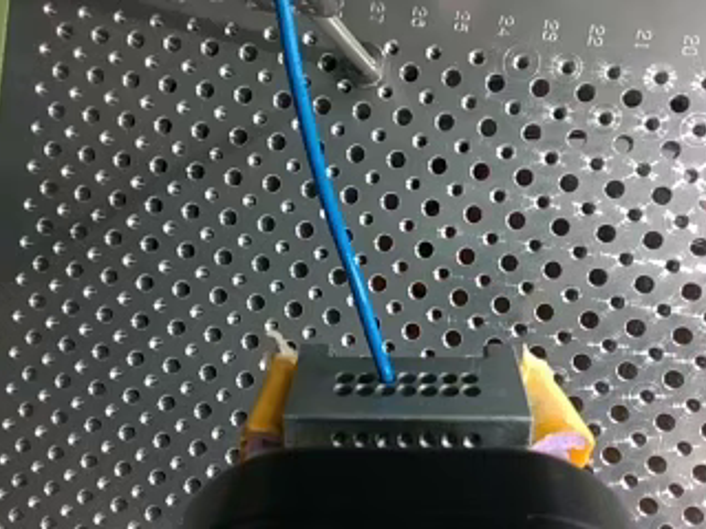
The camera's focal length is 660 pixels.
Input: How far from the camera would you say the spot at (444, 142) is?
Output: Approx. 12.2 inches
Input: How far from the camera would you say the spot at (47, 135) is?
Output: Approx. 14.1 inches
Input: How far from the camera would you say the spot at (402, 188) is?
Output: Approx. 12.4 inches
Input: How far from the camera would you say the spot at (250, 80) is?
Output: Approx. 13.0 inches
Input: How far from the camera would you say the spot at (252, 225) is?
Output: Approx. 13.2 inches
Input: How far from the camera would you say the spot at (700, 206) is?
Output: Approx. 11.2 inches
